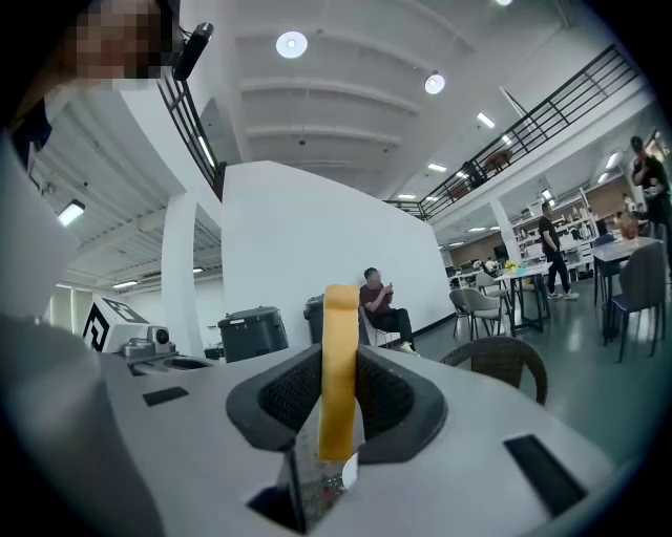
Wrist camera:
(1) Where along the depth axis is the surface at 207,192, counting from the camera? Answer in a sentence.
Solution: The distance from the camera to the surface at 207,192 comes out to 1.59 m.
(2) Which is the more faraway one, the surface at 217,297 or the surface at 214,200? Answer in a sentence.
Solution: Between the surface at 217,297 and the surface at 214,200, the object deeper in the scene is the surface at 217,297.
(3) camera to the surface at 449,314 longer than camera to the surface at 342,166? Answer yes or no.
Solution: No.
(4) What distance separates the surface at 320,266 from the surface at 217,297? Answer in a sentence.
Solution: Taking depth into account, the surface at 320,266 and the surface at 217,297 are 3.62 m apart.
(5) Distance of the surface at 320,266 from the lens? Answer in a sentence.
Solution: The z-distance from the camera to the surface at 320,266 is 2.22 m.
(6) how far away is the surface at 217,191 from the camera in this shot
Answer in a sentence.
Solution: Judging by eye, the surface at 217,191 is 2.14 m from the camera.
